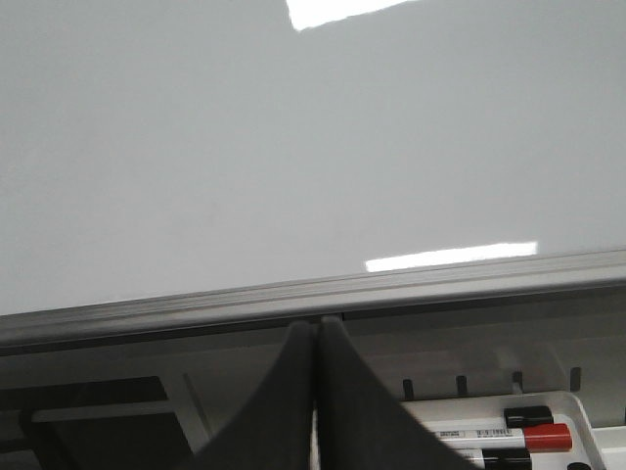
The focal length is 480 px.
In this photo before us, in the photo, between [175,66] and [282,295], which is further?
[175,66]

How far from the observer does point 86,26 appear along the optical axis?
0.342 metres

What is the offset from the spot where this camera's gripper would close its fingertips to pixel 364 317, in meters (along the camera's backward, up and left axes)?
(-0.174, -0.025, -0.028)

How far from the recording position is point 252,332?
308 millimetres

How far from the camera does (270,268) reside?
297 mm

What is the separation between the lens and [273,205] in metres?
0.301

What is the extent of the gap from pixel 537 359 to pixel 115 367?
31.0cm

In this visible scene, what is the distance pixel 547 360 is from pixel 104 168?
336 mm

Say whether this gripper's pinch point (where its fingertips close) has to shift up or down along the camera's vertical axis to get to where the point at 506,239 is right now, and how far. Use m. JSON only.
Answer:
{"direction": "up", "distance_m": 0.023}

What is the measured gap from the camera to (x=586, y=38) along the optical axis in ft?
0.900

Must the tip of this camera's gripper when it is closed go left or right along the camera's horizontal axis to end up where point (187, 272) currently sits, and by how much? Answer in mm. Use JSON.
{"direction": "left", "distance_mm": 84}

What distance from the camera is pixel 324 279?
29.0cm

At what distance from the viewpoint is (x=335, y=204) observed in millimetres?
294

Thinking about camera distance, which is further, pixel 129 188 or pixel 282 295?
pixel 129 188

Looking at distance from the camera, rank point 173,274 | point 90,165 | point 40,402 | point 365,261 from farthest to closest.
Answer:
point 40,402, point 90,165, point 173,274, point 365,261

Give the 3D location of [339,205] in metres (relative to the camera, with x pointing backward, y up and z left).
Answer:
(-0.293, 0.012, -0.014)

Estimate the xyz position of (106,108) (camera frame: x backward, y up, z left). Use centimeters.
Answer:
(-33.3, 8.0, 14.5)

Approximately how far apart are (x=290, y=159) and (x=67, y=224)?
16.0 cm

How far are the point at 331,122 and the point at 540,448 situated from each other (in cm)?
26.7

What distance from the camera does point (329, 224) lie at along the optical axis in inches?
11.55

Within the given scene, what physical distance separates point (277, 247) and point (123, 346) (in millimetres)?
130

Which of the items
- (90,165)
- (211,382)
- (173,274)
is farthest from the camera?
(211,382)

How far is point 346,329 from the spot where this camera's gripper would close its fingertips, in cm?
19.0

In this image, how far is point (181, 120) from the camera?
320mm

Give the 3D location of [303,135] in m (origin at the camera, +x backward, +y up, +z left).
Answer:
(-0.302, 0.056, 0.008)

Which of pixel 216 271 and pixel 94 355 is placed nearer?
pixel 216 271

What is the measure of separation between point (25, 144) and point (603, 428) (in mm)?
474
